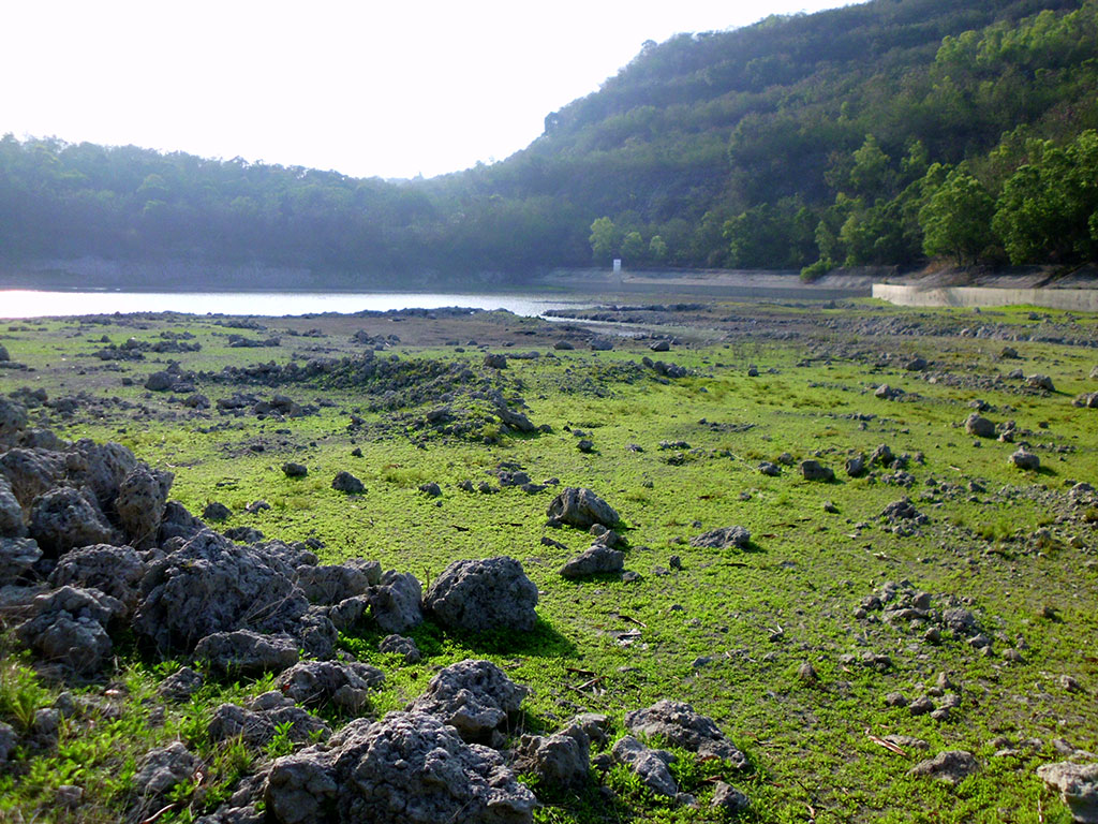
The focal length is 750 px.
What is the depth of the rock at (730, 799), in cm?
360.5
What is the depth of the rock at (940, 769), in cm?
393.2
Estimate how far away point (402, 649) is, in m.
4.82
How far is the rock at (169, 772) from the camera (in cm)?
311.9
